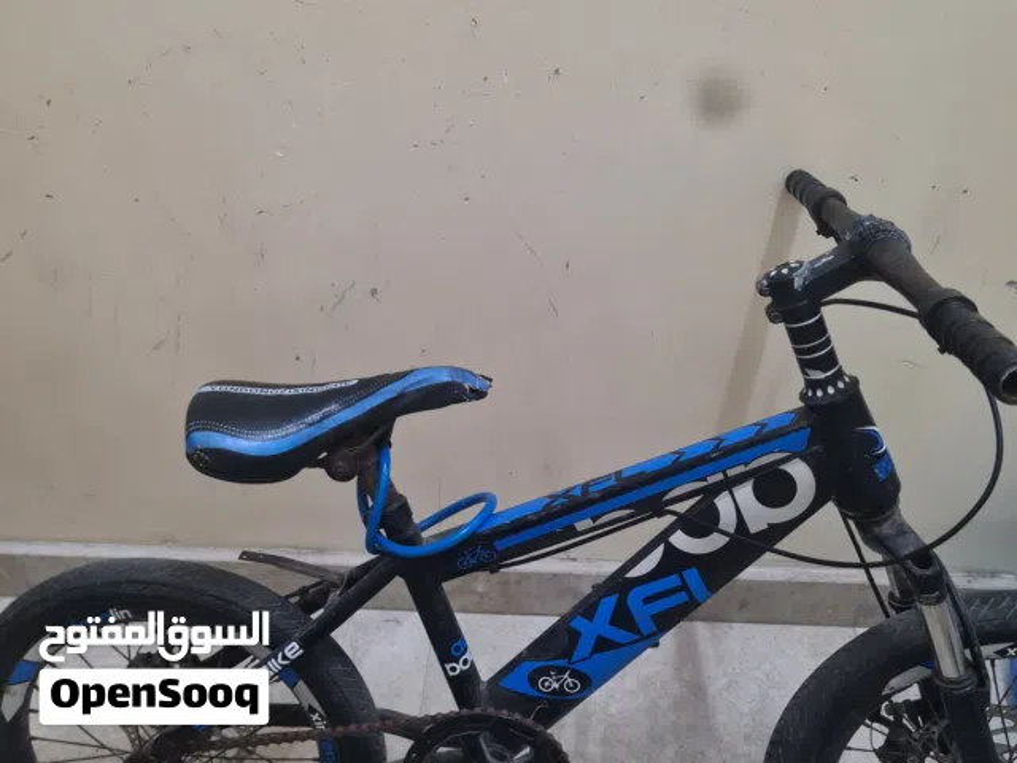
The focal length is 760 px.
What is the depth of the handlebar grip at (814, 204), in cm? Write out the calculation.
Opposite edges: (789, 173), (836, 237)
Actual size ≈ 8.6 cm
Apparent size = √((836 − 789)² + (237 − 173)²) = 79 px
Depth = focal length × actual size / apparent size = 760 × 8.6 / 79 = 82.7 cm
